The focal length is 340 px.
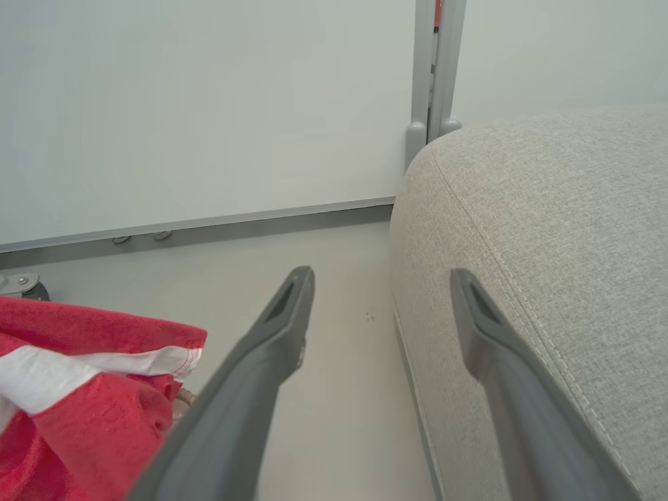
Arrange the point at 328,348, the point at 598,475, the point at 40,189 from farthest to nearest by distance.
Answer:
the point at 40,189, the point at 328,348, the point at 598,475

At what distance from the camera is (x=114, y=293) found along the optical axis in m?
0.717

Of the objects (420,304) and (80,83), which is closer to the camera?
(420,304)

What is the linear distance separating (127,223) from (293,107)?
1.376 ft

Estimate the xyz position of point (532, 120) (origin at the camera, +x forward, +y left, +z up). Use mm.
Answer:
(337, -209, 137)

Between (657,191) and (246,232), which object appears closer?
(657,191)

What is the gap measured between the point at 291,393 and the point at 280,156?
41.6cm

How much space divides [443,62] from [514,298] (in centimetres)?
50.5

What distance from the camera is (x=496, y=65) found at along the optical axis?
0.567 metres

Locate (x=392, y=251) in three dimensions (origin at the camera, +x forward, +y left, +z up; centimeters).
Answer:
(44.8, -7.7, -0.2)

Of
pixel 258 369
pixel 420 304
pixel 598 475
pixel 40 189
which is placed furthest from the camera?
pixel 40 189

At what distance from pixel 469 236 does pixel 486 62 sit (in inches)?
18.26

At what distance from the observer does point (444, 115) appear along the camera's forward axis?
24.48 inches

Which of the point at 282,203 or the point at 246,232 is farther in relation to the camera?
the point at 246,232

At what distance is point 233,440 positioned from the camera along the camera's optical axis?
0.063 m

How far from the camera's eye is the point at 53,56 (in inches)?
20.57

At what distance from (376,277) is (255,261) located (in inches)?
10.21

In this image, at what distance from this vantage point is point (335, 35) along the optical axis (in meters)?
0.528

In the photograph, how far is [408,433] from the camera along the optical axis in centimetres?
45.5

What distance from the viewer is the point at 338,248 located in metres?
0.740

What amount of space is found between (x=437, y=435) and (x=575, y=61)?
2.199ft

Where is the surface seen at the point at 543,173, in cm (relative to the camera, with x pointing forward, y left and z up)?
(26.3, -17.2, 6.3)

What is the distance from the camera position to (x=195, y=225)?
2.447ft
